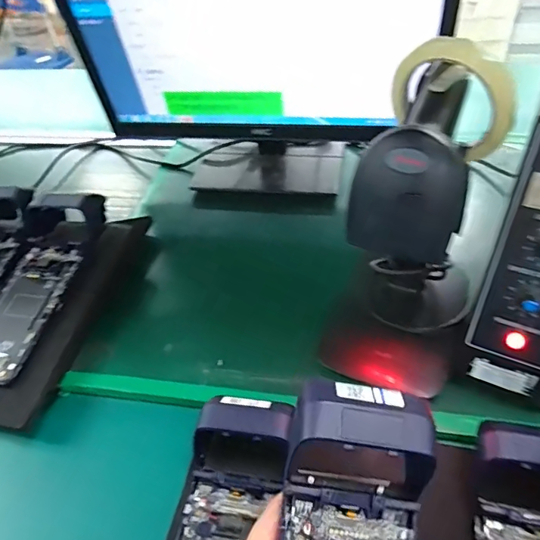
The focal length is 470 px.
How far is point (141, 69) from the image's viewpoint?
0.593 metres

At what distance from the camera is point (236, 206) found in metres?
0.699

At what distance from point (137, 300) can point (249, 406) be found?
0.687 feet

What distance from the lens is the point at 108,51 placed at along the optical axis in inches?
23.65

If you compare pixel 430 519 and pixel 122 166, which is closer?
pixel 430 519

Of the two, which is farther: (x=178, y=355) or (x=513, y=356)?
(x=178, y=355)

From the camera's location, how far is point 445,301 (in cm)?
46.7

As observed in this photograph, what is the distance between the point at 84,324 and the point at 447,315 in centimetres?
36.6

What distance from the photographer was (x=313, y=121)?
1.991 feet

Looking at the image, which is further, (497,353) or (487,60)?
(497,353)

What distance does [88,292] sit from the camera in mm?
503

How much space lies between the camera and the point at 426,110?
32.5 cm

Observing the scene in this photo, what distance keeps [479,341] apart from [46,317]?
16.01 inches

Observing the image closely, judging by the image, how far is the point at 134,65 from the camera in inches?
23.13

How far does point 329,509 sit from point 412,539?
0.051 m

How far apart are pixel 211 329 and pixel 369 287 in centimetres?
17.4

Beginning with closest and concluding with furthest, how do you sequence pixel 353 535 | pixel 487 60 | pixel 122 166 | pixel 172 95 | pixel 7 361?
pixel 353 535, pixel 487 60, pixel 7 361, pixel 172 95, pixel 122 166

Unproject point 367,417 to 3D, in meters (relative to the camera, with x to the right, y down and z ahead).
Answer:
(0.056, 0.083, 0.267)

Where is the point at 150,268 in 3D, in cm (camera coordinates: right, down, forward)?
(-14.3, -0.2, 56.5)

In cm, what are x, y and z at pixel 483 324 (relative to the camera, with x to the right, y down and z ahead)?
(17.0, 4.4, 37.4)

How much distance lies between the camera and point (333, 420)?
267 mm

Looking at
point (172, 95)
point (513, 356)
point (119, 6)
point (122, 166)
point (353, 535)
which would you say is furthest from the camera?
point (122, 166)

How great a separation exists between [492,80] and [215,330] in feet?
1.116
